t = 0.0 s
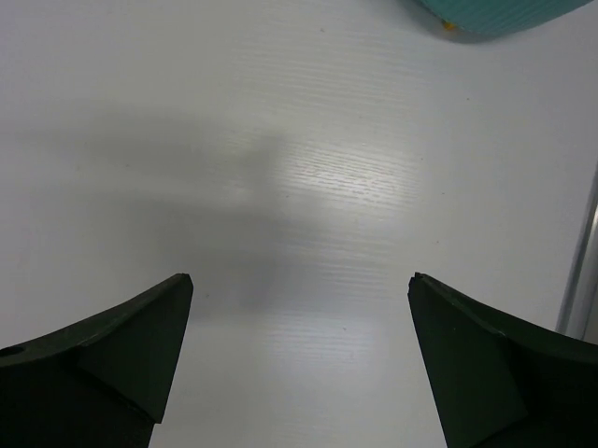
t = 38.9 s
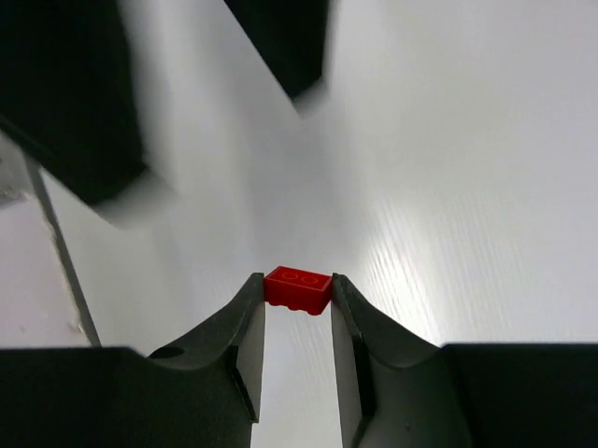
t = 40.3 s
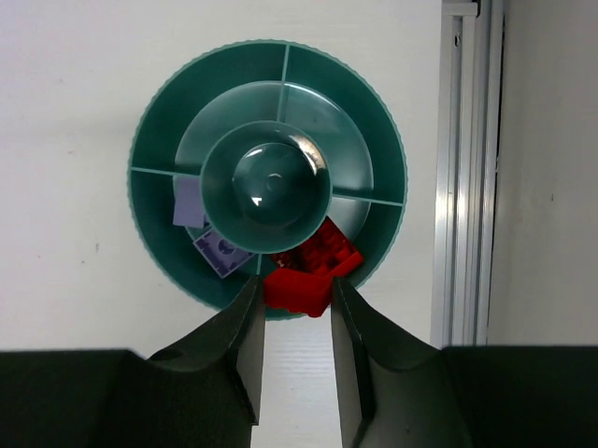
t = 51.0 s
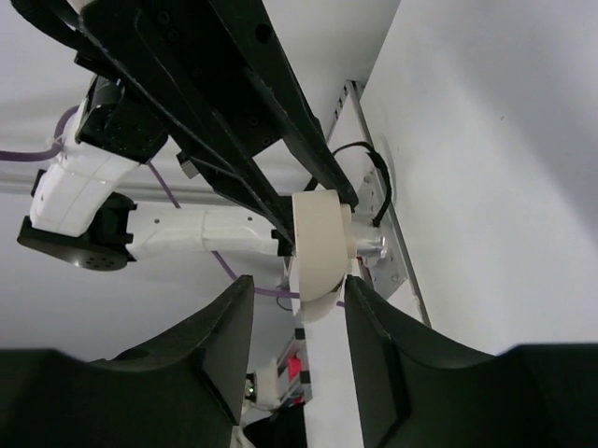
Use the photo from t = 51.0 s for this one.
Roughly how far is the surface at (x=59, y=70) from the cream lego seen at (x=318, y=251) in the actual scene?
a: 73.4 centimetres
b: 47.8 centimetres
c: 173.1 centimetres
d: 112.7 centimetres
a
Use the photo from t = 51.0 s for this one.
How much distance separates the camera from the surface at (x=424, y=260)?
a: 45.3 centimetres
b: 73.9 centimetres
a
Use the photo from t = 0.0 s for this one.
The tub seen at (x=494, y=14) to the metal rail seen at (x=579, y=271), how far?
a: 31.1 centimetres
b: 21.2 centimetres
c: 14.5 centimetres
b
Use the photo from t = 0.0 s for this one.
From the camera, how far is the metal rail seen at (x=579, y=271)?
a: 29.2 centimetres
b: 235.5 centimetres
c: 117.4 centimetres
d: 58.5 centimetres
a
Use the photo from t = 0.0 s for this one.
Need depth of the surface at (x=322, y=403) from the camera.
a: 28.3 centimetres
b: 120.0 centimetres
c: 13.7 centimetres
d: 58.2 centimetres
a
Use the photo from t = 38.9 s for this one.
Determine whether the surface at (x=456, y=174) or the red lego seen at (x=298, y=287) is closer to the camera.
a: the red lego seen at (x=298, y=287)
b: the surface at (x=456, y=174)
a
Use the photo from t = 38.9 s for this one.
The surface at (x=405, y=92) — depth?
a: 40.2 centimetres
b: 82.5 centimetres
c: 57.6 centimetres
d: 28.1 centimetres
d
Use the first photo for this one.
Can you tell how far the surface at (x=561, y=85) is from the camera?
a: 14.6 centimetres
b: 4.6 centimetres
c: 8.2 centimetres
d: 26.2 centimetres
d
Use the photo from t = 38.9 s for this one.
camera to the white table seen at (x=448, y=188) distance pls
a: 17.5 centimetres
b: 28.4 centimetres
b
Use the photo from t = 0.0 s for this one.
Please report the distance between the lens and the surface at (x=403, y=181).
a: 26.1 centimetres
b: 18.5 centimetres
a
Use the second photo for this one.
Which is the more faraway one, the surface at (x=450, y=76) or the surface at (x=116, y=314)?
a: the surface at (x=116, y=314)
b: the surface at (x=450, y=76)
a
